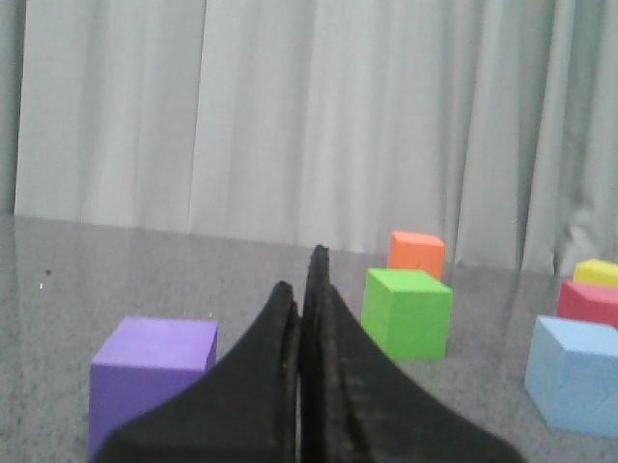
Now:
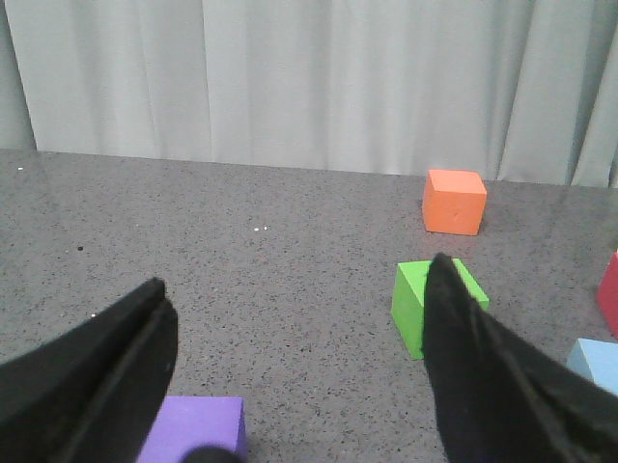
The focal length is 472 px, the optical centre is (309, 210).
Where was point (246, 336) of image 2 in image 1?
hidden
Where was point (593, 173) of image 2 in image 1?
[539, 259]
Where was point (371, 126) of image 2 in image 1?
[339, 205]
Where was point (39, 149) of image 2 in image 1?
[16, 215]
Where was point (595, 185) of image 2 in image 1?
[542, 271]
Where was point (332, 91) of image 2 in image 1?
[306, 171]
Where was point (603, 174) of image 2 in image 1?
[548, 261]
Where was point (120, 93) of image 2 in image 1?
[110, 162]
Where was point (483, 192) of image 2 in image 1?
[442, 247]
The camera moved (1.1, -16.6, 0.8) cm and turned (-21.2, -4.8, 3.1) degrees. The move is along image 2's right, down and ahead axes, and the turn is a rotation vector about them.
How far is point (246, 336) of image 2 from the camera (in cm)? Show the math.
Same point in image 1: hidden, so can't triangulate
Depth by eye ≈ 44.0 cm
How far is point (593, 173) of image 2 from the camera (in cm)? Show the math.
Same point in image 1: (539, 259)
Lens distortion: small
Without the rotation = (539, 259) rotated by (21.2, 4.8, -3.1) degrees = (598, 64)
Parallax in y = 64 - 173 = -109 px
Pixels from centre = 64 - 210 = -146 px
Depth = (focal length · move down - pixels from centre · move ahead) / parallax = (472 · (-16.6) - (-146) · 0.8) / (-109) = (-7835.2 - (-116.8)) / (-109) = -7718.4 / (-109) = 70.8 cm
